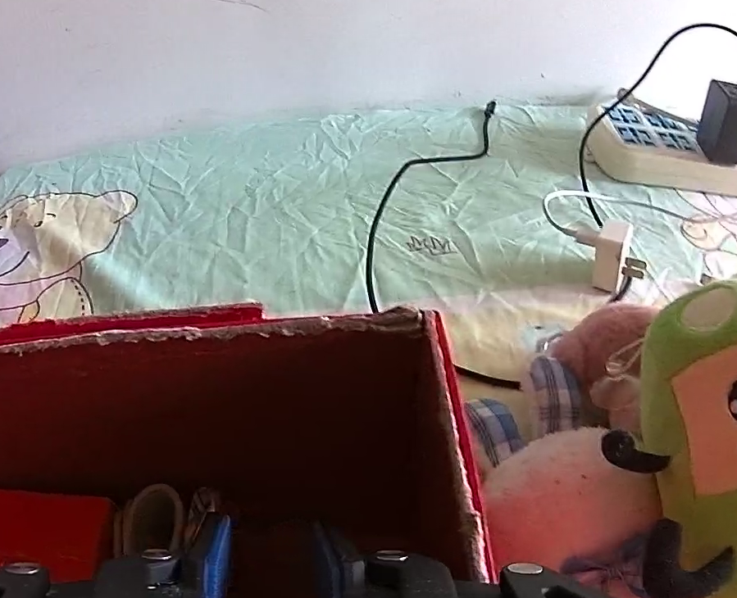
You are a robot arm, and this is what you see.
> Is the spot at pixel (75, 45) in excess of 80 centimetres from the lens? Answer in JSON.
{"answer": false}
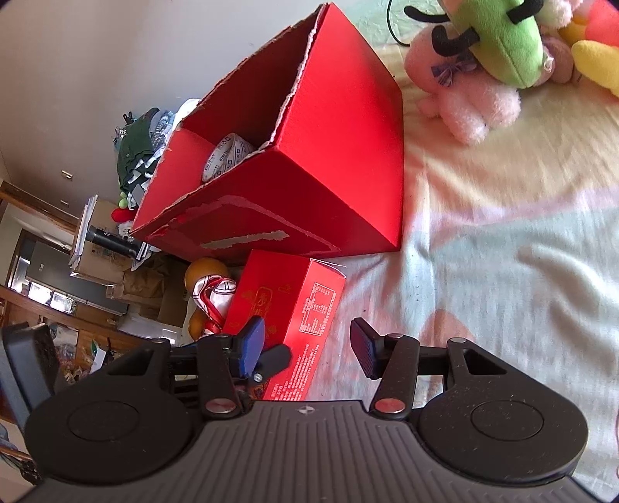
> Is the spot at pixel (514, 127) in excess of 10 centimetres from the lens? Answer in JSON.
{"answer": true}
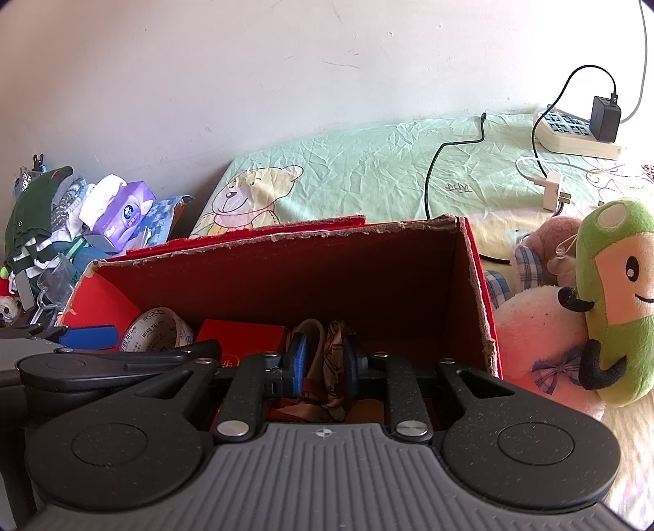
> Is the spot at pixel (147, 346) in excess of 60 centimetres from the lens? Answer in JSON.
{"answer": false}
